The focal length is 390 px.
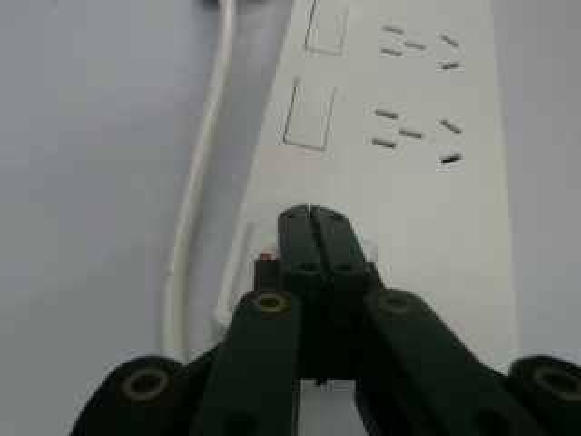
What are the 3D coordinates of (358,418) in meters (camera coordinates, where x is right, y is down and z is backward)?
(0.019, 0.058, -0.114)

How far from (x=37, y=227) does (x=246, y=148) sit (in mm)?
80

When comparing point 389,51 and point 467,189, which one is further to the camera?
point 389,51

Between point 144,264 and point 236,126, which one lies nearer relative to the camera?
point 144,264

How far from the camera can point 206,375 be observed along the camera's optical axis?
6.3 cm

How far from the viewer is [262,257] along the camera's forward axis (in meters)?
0.100

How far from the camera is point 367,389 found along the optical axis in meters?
0.073

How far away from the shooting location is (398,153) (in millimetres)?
132

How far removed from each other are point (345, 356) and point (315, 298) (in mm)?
13

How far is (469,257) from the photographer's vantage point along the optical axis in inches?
4.67

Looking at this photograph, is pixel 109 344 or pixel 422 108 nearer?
pixel 109 344

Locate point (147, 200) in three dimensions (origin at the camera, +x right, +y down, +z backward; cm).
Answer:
(-5.1, -0.6, -13.8)

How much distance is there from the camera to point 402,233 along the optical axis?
0.119 meters

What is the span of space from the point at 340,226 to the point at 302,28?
0.096m

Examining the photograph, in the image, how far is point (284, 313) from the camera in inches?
2.66

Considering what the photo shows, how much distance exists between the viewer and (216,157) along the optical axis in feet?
0.493

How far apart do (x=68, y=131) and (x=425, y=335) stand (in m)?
0.145
